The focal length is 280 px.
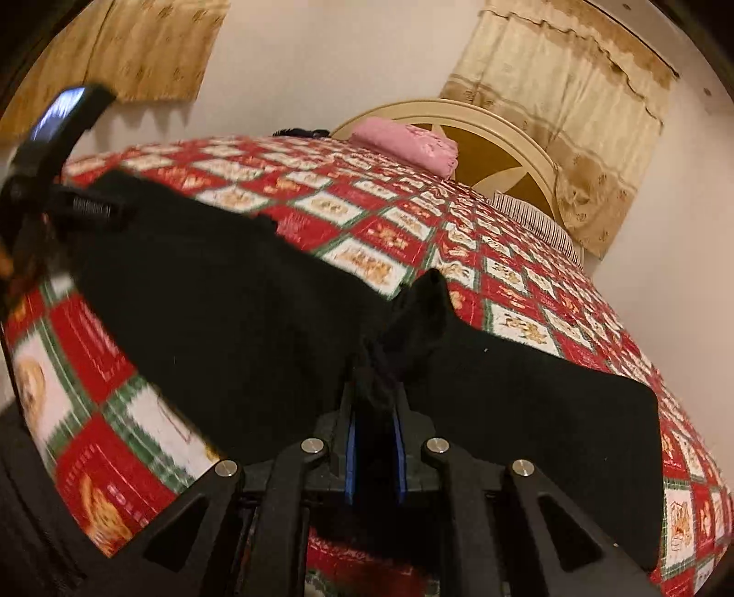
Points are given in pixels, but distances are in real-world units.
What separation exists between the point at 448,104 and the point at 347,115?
729 millimetres

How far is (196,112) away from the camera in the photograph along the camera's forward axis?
1073 mm

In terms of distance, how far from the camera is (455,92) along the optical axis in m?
1.38

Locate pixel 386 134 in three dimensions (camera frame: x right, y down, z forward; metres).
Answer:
(0.091, -0.999, 1.313)

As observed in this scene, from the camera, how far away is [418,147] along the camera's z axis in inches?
51.02

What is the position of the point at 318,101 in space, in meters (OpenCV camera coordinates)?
(-0.395, -1.647, 1.665)

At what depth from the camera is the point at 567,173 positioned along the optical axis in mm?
1375

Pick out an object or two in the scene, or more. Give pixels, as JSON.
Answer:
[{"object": "black cloth", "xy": [413, 317]}, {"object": "pants", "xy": [230, 312]}]

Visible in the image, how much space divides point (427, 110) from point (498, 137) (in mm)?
505

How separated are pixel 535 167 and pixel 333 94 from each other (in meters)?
1.53

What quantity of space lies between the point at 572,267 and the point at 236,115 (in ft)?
6.93

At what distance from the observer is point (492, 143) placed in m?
1.46

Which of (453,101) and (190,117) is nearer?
(190,117)

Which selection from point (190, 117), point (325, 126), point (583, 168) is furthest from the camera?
point (325, 126)

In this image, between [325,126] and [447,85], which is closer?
[447,85]

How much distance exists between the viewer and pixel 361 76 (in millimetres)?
1503

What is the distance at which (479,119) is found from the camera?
140.9cm

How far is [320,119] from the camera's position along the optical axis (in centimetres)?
173.4
